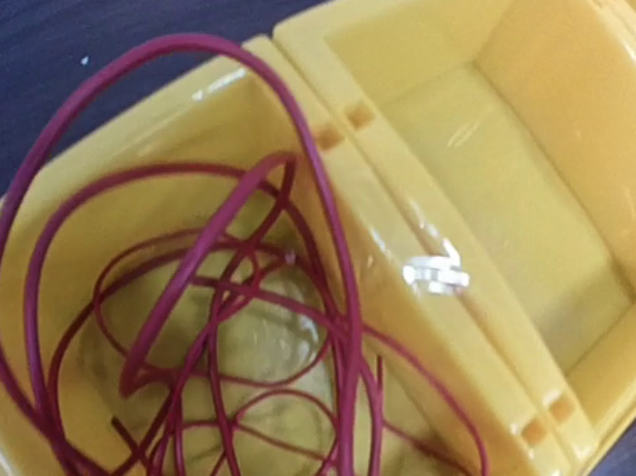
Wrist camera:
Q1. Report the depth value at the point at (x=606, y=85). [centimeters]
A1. 15.0 cm

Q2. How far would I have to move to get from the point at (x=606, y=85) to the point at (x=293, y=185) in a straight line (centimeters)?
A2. 12.5 cm

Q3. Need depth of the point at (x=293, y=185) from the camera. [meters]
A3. 0.135 m

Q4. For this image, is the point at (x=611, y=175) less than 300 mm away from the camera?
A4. yes

